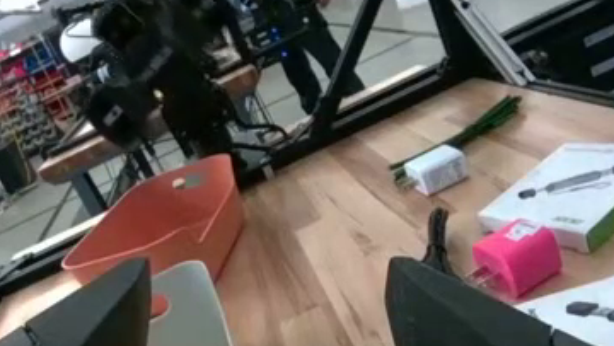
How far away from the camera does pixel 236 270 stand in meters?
0.55

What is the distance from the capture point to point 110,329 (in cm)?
7.6

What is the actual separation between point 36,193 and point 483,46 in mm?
4504

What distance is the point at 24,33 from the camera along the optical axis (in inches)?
166.66

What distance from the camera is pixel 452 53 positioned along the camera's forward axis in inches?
31.04

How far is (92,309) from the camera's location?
77 millimetres

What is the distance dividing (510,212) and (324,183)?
0.27 meters

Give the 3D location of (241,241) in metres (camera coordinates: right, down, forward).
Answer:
(-0.075, 0.076, 0.611)

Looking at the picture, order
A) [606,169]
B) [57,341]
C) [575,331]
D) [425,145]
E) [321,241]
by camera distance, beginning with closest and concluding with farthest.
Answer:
[57,341] → [575,331] → [606,169] → [321,241] → [425,145]

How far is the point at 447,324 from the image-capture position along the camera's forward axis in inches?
3.35

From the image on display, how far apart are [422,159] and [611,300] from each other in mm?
255

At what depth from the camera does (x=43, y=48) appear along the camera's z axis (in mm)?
4276

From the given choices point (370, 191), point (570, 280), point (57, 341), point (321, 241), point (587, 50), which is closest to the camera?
point (57, 341)

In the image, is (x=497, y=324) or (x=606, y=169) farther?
(x=606, y=169)

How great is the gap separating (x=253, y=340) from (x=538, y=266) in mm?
210

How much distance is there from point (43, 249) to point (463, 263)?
0.65m

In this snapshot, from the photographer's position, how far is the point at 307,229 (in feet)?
1.89

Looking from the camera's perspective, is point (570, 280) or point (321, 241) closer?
point (570, 280)

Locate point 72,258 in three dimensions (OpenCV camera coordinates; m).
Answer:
(-0.236, 0.086, 0.528)

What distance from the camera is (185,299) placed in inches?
16.04

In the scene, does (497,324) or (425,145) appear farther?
(425,145)

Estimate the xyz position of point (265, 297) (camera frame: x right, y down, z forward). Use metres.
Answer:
(-0.038, 0.110, 0.485)

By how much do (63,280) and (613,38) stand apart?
0.82 meters
